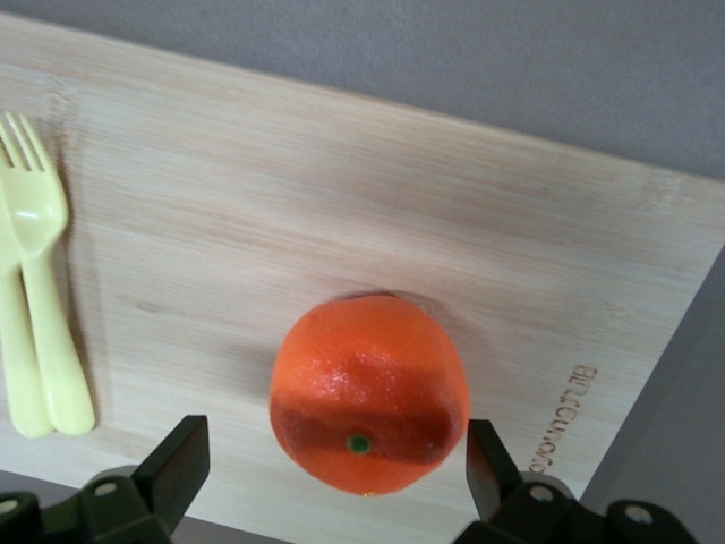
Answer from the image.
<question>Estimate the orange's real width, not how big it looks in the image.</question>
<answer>73 millimeters</answer>
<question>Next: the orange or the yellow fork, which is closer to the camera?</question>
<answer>the orange</answer>
